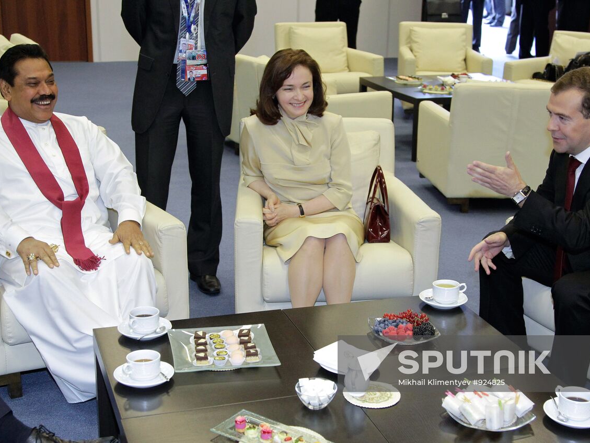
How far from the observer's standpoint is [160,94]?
369 centimetres

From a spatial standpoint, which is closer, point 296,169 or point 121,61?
point 296,169

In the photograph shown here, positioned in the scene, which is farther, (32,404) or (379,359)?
(32,404)

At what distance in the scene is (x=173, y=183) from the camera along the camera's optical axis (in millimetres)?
5717

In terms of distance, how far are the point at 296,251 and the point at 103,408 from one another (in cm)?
104

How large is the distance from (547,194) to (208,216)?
1707mm

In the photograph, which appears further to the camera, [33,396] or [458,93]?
[458,93]

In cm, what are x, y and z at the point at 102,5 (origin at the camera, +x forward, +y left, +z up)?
(1071, 272, 305)

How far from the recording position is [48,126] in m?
3.17

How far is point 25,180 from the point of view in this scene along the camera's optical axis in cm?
305

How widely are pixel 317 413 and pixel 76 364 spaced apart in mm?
1218

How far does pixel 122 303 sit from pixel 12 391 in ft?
1.74

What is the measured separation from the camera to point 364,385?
6.75 ft

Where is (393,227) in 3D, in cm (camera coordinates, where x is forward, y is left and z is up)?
(351, -46, -3)

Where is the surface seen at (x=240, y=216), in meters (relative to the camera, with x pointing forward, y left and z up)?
(3.18, 0.23, 0.02)

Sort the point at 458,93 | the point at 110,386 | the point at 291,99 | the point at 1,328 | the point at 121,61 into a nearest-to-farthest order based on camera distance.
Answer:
the point at 110,386
the point at 1,328
the point at 291,99
the point at 458,93
the point at 121,61

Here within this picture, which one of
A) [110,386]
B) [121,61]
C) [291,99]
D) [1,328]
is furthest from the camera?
[121,61]

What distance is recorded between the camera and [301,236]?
318cm

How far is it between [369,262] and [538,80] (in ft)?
15.9

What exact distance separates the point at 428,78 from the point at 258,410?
225 inches

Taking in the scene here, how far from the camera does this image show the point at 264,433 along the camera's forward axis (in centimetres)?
181

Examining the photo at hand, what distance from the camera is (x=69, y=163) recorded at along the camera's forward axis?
314 centimetres

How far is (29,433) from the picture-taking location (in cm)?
230
